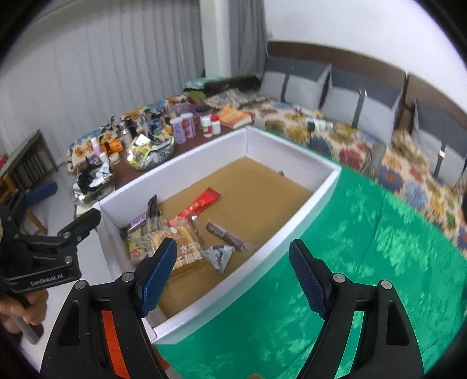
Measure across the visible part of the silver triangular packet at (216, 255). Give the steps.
Actual span ≈ 4.7 cm
Opposite edges: (205, 250), (228, 261)
Apparent span = √((228 − 205)² + (261 − 250)²) = 25 px
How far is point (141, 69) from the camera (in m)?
1.989
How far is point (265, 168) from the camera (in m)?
0.524
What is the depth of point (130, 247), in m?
0.312
